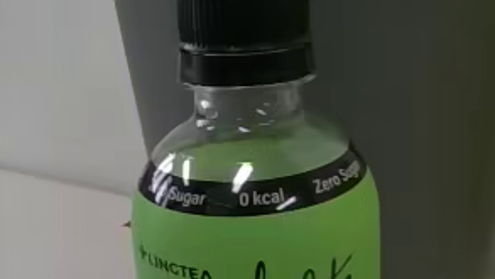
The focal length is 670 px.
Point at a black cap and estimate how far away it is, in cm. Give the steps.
Position in the image: (235, 31)
Endpoints: (180, 35), (308, 27)
Span in the image = sqrt((308 - 180)^2 + (35 - 27)^2) = 128 px
Real span: about 2.8 cm
Depth = focal length * real span / span in the image = 670 * 2.8 / 128 = 14.7 cm
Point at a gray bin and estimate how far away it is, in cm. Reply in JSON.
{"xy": [421, 31], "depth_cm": 23.0}
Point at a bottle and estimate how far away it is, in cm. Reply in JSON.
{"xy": [255, 249], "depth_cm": 14.0}
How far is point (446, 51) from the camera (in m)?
0.238
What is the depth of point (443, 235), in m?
0.280
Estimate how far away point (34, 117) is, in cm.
61.6
